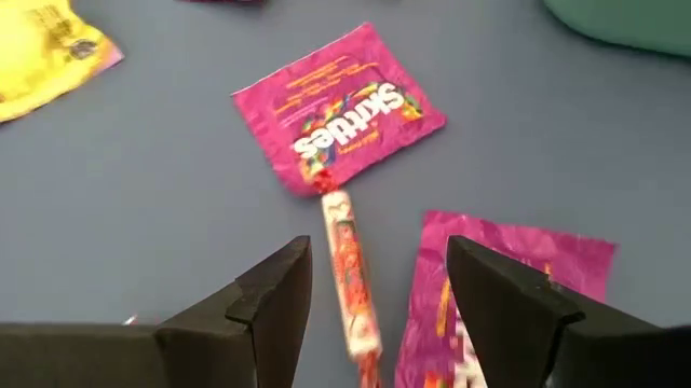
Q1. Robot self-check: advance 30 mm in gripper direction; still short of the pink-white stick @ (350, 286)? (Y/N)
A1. N

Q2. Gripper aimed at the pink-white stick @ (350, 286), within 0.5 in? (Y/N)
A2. N

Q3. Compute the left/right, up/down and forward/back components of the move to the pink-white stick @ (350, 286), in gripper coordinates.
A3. 9 mm left / 22 mm down / 18 mm forward

